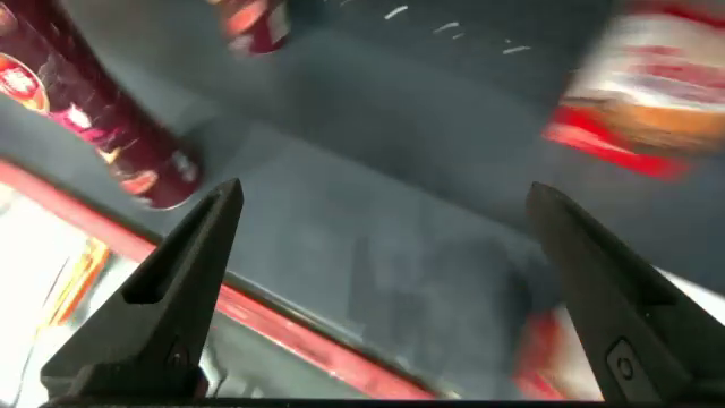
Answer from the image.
What's the z-distance of pixel (313, 154) from the camera in centimeters? Return JSON.
Answer:
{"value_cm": 36.5}
Report the depth value at pixel (437, 151). [centimeters] Return JSON.
Answer:
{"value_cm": 36.3}
Pixel (616, 224) closer than pixel (356, 86)? Return JSON.
Answer:
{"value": true}
how far away is pixel (505, 317) from the camera in this shot
[centimeters] Return JSON.
Answer:
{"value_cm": 28.9}
For this image, determine the depth of pixel (348, 260). [centimeters] Return JSON.
Answer:
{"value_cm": 31.5}
What's the depth to pixel (227, 50) in centimeters? Return JSON.
Answer:
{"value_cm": 44.4}
